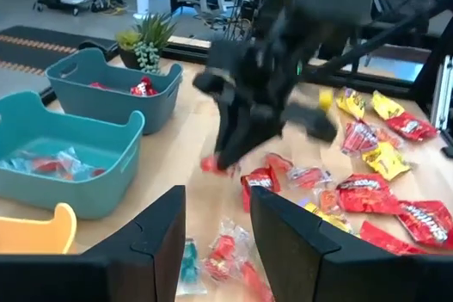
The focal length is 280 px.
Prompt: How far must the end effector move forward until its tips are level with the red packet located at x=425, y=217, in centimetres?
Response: approximately 20.1 centimetres

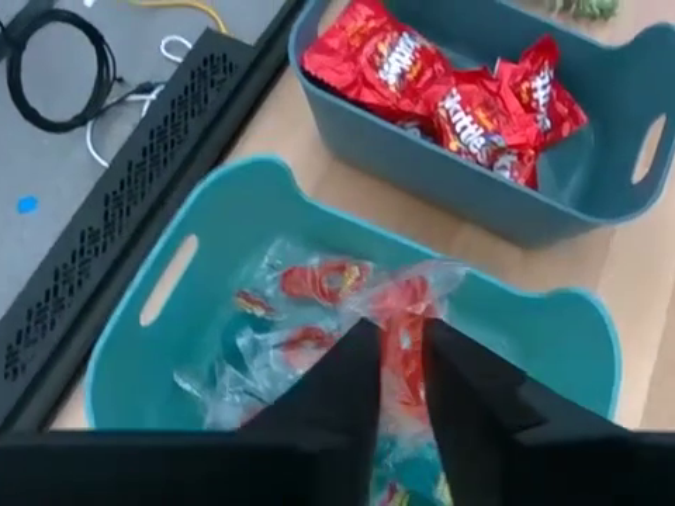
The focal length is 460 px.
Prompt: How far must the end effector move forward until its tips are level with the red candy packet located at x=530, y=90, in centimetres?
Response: approximately 20.5 centimetres

